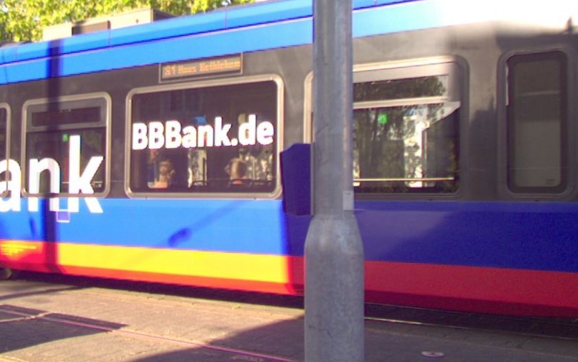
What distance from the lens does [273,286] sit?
776 cm

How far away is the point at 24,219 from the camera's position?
361 inches

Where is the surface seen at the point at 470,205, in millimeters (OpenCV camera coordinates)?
(1537, 208, 6835)

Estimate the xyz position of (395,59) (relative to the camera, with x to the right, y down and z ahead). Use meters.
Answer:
(0.97, -1.12, 7.20)

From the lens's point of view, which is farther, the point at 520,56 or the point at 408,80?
the point at 408,80

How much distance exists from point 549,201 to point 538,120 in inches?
26.2

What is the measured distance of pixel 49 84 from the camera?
9.04m

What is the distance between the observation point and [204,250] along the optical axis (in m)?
8.02

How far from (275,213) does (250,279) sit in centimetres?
74

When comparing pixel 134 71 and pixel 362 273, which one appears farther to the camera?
pixel 134 71

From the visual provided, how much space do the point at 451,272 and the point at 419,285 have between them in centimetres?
30

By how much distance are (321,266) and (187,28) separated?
2.98 meters

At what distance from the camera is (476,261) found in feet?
22.3

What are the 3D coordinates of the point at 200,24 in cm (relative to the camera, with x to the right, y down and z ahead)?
(-100, -170, 807)

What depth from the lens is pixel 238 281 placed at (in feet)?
25.7

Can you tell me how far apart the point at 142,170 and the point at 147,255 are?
38.2 inches

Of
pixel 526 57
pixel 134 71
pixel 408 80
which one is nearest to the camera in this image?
pixel 526 57

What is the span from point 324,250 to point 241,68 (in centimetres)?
205

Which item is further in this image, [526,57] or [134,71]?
[134,71]

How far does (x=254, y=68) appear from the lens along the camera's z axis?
25.1ft

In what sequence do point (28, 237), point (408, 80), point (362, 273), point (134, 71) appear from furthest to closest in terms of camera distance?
1. point (28, 237)
2. point (134, 71)
3. point (408, 80)
4. point (362, 273)

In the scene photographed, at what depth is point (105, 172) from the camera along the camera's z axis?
8.64m

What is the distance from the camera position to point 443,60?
6946 mm
